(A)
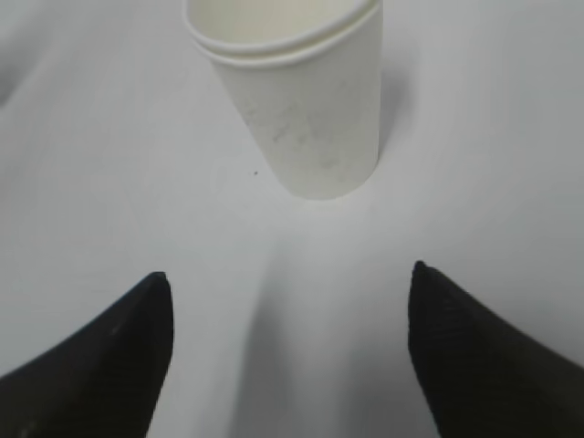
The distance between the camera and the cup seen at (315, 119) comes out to 16.0 centimetres.
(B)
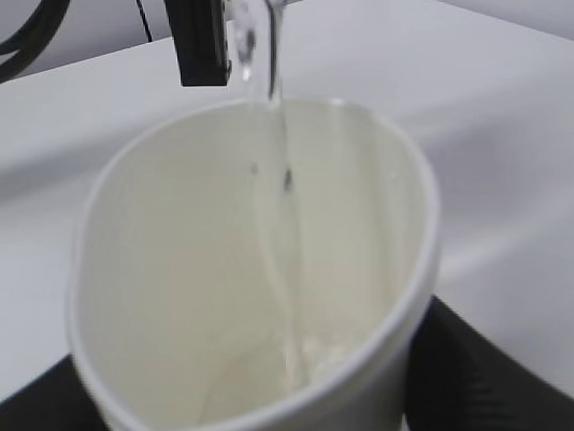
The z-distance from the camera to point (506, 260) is 27.0 centimetres.
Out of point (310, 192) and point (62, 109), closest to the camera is point (310, 192).
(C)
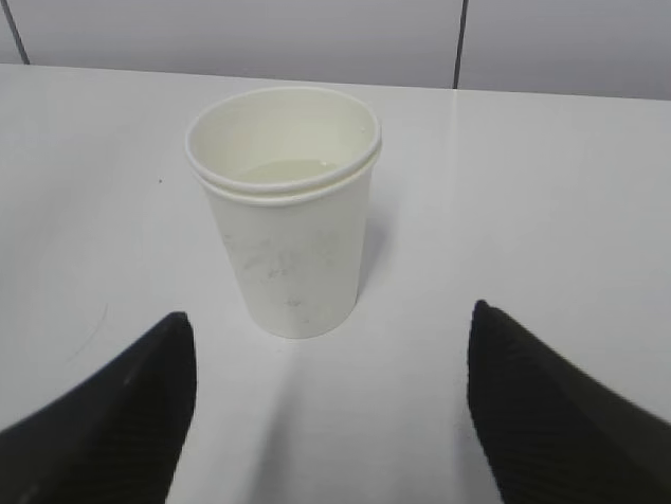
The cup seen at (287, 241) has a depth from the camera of 18.2 centimetres.
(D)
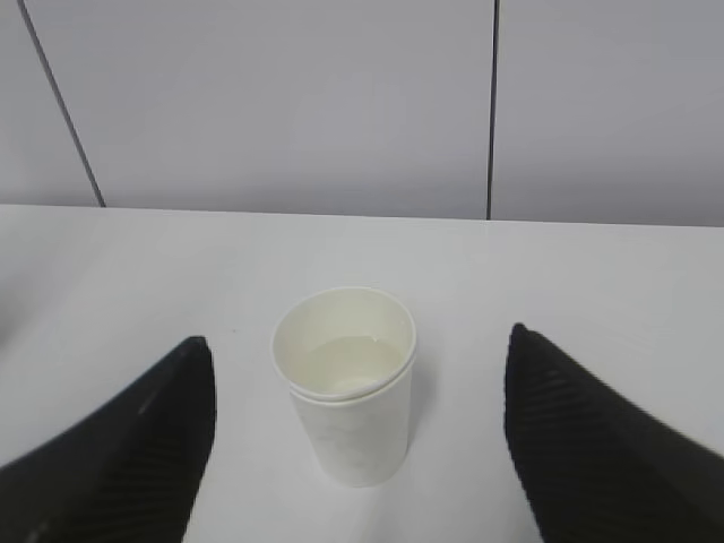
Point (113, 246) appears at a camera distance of 53.1 centimetres.
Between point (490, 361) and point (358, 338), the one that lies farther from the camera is point (490, 361).
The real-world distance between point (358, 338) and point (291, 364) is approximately 4.3 centimetres.
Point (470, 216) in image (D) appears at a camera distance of 54.6 centimetres.
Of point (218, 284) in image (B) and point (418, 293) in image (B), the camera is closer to point (418, 293) in image (B).
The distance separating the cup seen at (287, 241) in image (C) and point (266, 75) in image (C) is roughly 34.4 centimetres.
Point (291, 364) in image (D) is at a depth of 28.2 centimetres.
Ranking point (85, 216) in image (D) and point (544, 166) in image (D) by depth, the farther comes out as point (85, 216) in image (D).
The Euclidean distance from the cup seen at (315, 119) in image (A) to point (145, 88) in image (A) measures 18.3 centimetres.
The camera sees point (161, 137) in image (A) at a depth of 26.5 centimetres.
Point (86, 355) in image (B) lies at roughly 8.6 centimetres from the camera.
